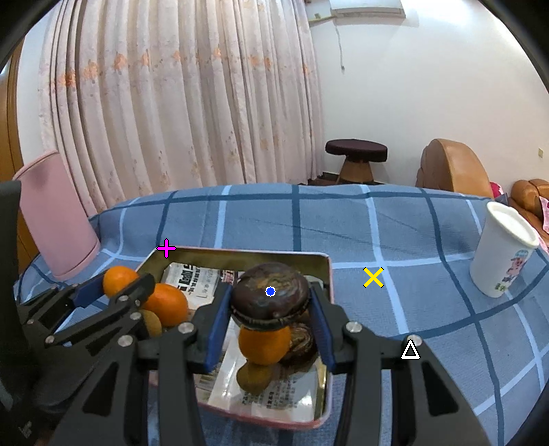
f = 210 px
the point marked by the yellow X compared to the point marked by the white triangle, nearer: The point marked by the white triangle.
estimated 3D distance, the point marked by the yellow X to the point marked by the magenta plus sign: 24.2 cm.
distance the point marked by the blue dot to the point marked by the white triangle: 7.0 cm.
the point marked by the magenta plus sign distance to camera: 22.9 cm.
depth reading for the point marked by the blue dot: 9.9 cm.
